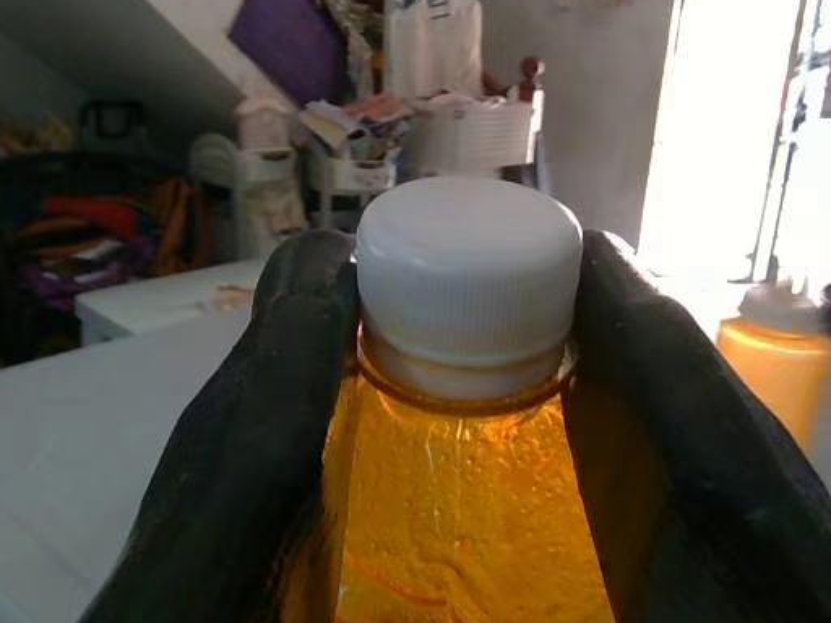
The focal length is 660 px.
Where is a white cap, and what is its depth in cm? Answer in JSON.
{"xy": [469, 260], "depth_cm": 7.3}
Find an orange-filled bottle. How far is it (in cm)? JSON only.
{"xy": [465, 531], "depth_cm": 8.7}
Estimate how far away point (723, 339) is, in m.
0.338
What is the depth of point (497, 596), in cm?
9.2
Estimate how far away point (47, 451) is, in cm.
43.1
